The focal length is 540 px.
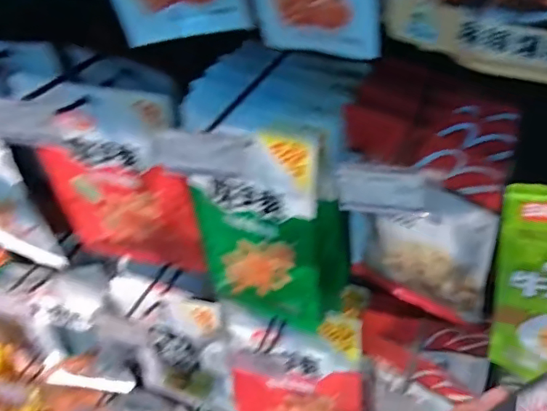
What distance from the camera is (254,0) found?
0.443 m

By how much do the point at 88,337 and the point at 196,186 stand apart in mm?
395

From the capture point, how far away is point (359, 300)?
0.779 meters

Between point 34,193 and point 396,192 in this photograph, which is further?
point 34,193

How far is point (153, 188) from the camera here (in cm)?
66.4

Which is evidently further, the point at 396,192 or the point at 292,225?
the point at 292,225

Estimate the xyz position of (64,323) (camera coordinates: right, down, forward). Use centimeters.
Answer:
(-29.4, 17.5, 91.4)

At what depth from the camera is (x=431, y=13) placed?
371 millimetres

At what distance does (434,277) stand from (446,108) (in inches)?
7.14

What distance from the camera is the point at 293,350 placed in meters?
0.762

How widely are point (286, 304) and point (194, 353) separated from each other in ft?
0.844

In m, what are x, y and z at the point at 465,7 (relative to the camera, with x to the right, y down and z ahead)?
(0.130, -0.134, 0.344)

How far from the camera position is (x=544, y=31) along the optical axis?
31.7 cm

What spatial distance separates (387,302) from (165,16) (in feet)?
1.516

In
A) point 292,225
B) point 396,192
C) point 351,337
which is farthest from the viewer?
point 351,337

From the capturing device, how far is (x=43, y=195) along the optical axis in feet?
2.533

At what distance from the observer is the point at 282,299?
623mm

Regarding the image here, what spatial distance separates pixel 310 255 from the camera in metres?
0.573

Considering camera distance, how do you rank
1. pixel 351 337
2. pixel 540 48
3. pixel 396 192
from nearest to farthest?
pixel 540 48 < pixel 396 192 < pixel 351 337

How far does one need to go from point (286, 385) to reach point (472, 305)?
12.68 inches

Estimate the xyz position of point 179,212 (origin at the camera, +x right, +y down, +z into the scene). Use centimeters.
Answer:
(-10.2, 0.8, 69.0)

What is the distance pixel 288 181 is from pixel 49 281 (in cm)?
50.0
